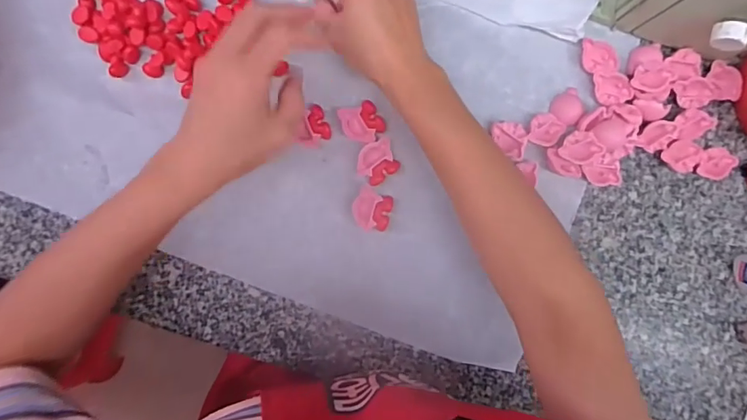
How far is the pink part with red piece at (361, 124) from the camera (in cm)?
43.1
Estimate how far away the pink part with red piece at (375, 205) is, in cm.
43.3
